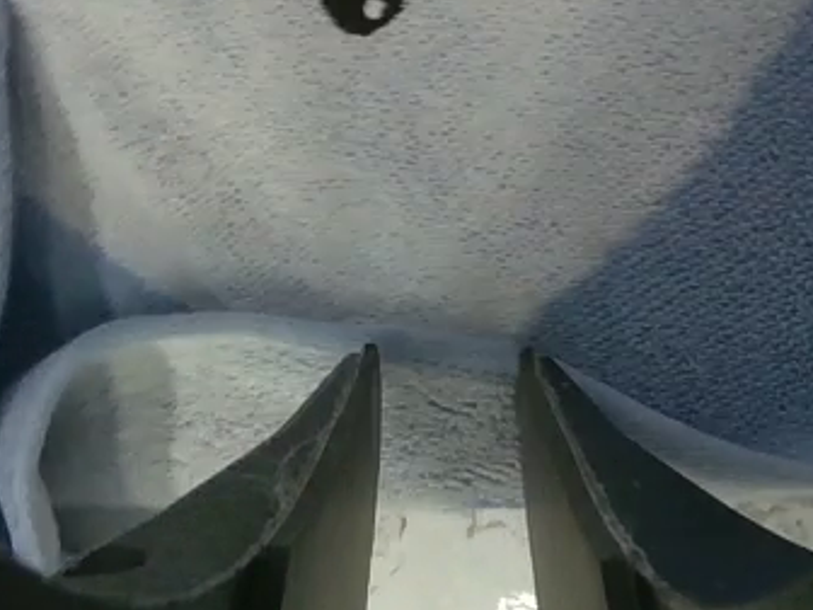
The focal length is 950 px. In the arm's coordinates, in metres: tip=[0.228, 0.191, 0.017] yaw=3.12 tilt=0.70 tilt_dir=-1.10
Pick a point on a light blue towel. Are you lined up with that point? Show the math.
Light blue towel: at (744, 35)
Where the gripper would land, going straight down: (465, 366)
Offset right in the picture ≈ 0.040 m
Offset up in the picture ≈ 0.054 m
Picture right, in the arm's axes = (cos(yaw), sin(yaw)) = (cos(3.12), sin(3.12)) = (-1.000, 0.022)
Picture up, in the arm's axes = (-sin(yaw), cos(yaw)) = (-0.022, -1.000)
Move = offset right × picture right + offset up × picture up = 0.040 × (-1.000, 0.022) + 0.054 × (-0.022, -1.000) = (-0.041, -0.053) m
Target = tip + move = (0.228, 0.191) + (-0.041, -0.053) = (0.187, 0.138) m
Length of the move = √((-0.041)² + (-0.053)²) = 0.067 m
Lined up (within 0.02 m)? 0.067 ≥ 0.02, so no
